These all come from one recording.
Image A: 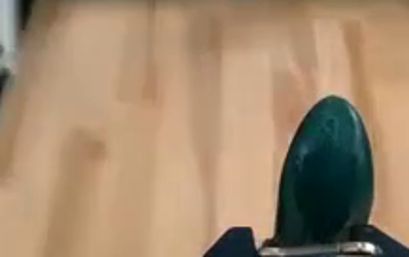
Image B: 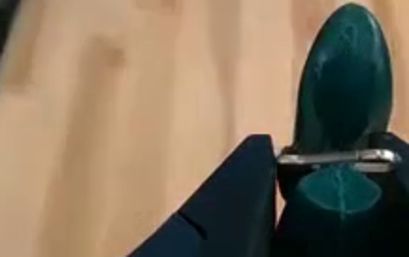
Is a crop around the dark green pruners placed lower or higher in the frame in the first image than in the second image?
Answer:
lower
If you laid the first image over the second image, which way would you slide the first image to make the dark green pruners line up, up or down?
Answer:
up
